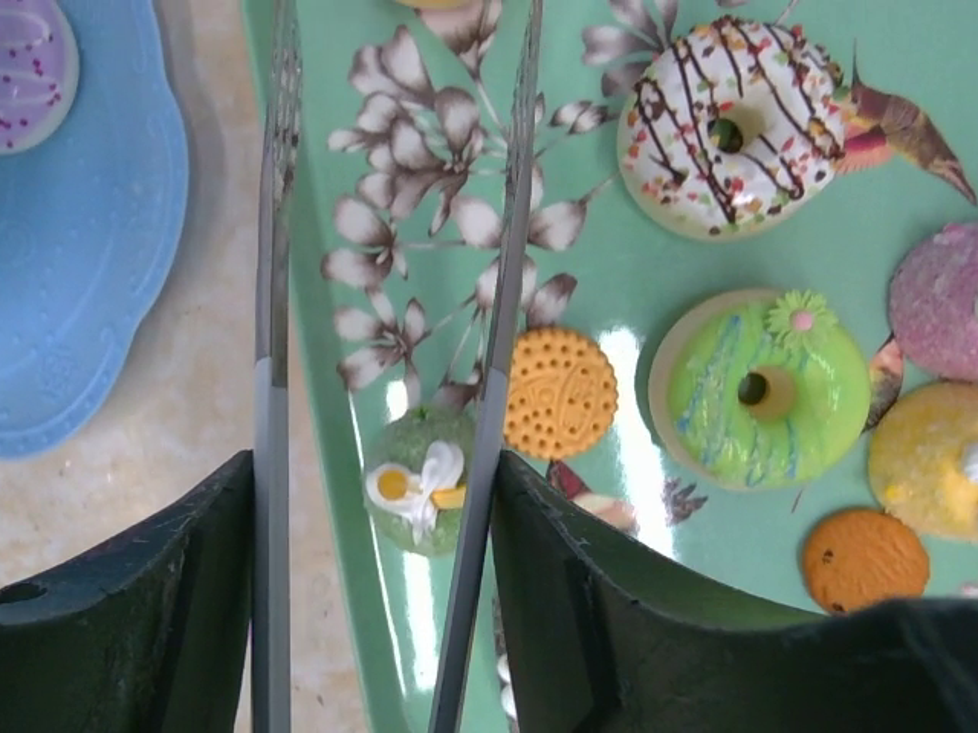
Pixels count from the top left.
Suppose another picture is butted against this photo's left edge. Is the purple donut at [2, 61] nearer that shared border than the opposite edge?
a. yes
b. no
a
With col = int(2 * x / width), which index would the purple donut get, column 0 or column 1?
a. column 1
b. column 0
b
